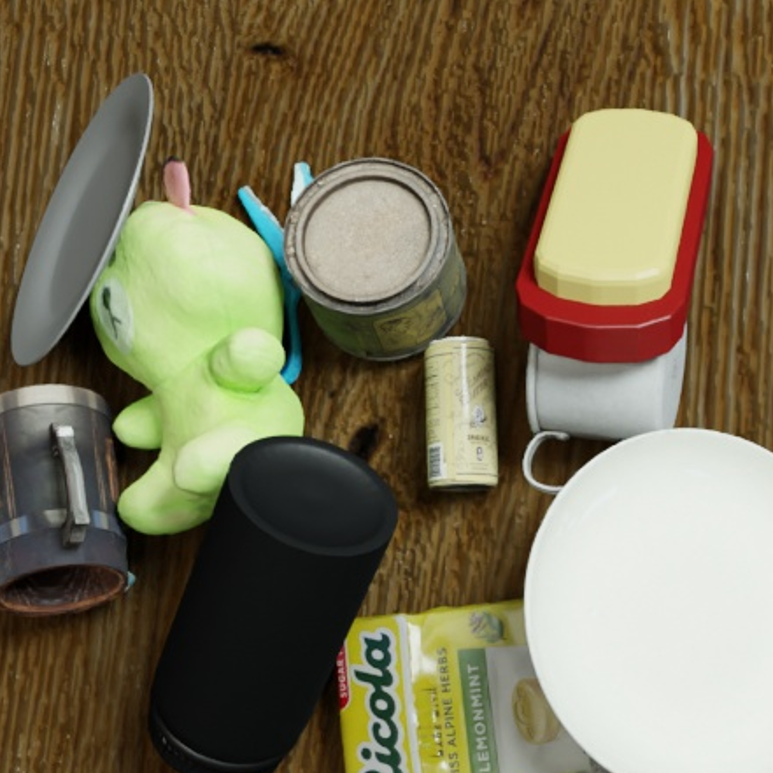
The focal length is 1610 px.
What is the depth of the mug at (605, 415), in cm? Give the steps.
Opposite edges: (526, 481), (685, 328)
True size ≈ 11.4 cm
Size in the image = √((685 − 526)² + (481 − 328)²) = 221 px
Distance = focal length × true size / size in the image = 1610 × 11.4 / 221 = 83.0 cm
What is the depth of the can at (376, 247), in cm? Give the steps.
Opposite edges: (377, 157), (377, 362)
True size ≈ 11.1 cm
Size in the image = 362 − 157 = 205 px
Distance = focal length × true size / size in the image = 1610 × 11.1 / 205 = 87.2 cm
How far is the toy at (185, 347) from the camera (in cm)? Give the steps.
Opposite edges: (166, 163), (214, 505)
True size ≈ 19.1 cm
Size in the image = √((214 − 166)² + (505 − 163)²) = 345 px
Distance = focal length × true size / size in the image = 1610 × 19.1 / 345 = 89.1 cm
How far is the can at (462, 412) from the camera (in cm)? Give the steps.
Opposite edges: (458, 336), (463, 490)
True size ≈ 8.4 cm
Size in the image = √((463 − 458)² + (490 − 336)²) = 154 px
Distance = focal length × true size / size in the image = 1610 × 8.4 / 154 = 87.8 cm
